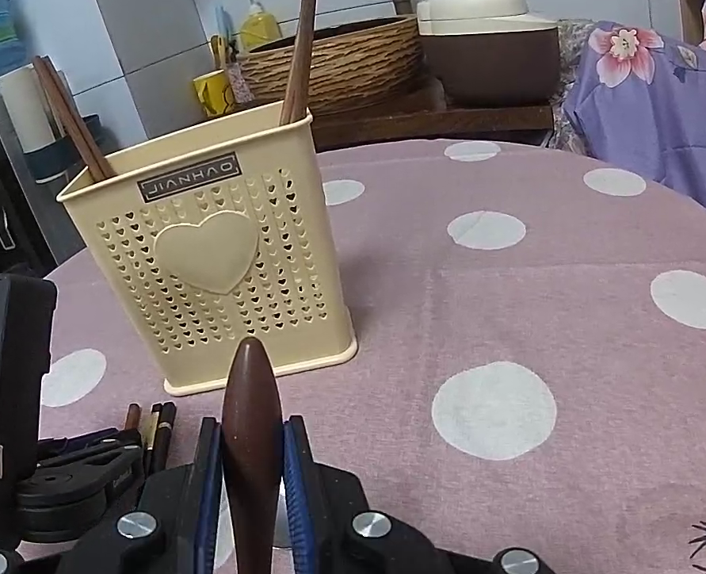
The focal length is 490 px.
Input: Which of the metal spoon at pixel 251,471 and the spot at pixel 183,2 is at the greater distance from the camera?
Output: spot at pixel 183,2
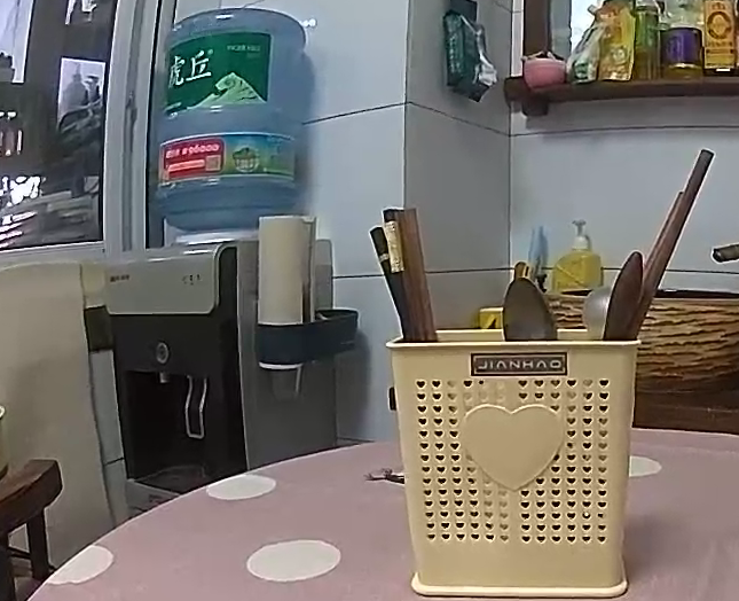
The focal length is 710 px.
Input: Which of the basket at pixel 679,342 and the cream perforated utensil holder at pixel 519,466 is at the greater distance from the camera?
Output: basket
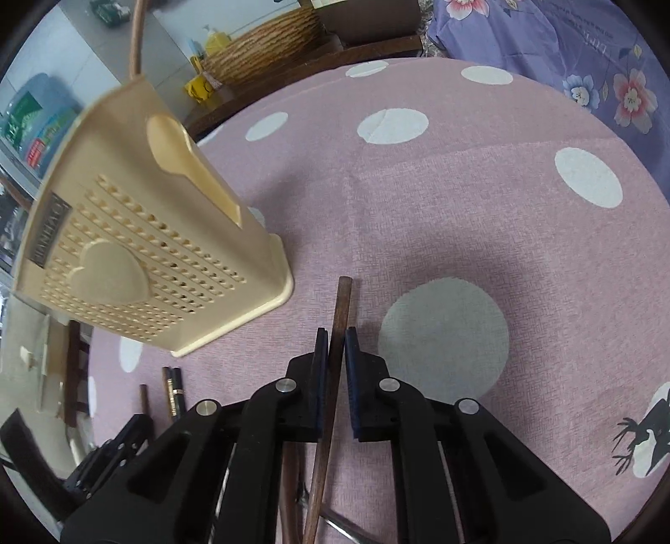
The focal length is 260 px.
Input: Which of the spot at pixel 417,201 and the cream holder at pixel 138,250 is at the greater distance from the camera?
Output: spot at pixel 417,201
